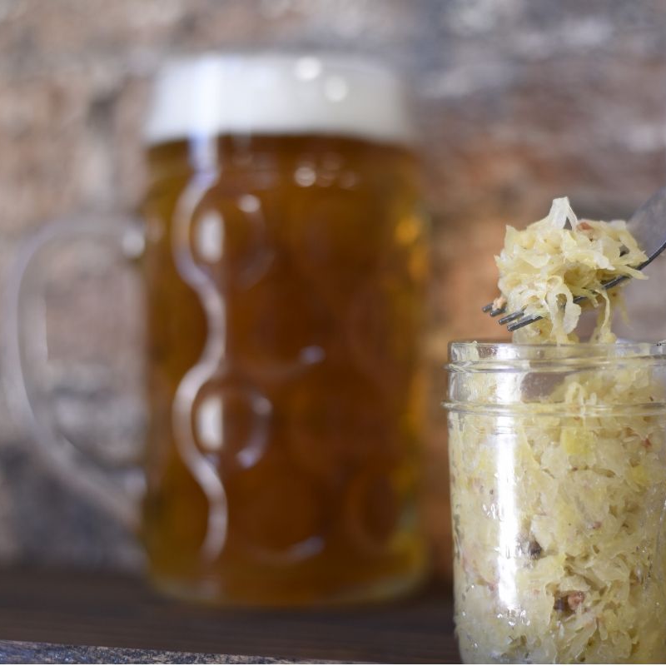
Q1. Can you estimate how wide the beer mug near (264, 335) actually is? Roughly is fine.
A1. Around 15 centimetres across.

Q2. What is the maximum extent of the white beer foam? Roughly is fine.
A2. Roughly 9 centimetres.

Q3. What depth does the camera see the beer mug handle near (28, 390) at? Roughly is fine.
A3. About 60 centimetres from the camera.

